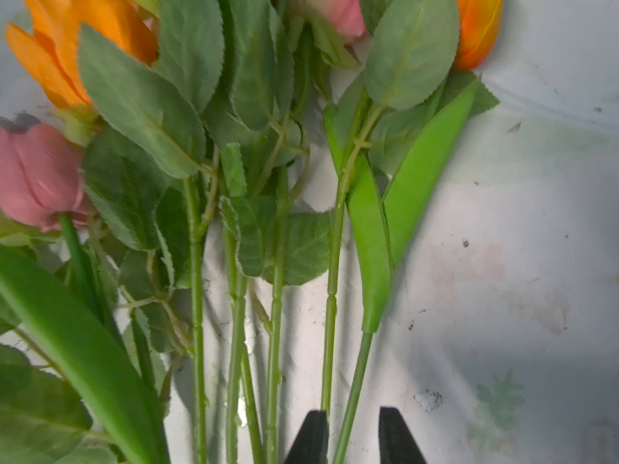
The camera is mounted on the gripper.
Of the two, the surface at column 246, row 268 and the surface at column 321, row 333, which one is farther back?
The surface at column 321, row 333 is farther.
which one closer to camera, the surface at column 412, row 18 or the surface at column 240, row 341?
the surface at column 412, row 18
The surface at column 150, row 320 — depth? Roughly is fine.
The depth is 15 centimeters.
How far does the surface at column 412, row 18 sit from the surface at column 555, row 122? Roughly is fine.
I get 9 centimeters.
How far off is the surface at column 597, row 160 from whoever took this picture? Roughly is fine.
The depth is 14 centimeters.
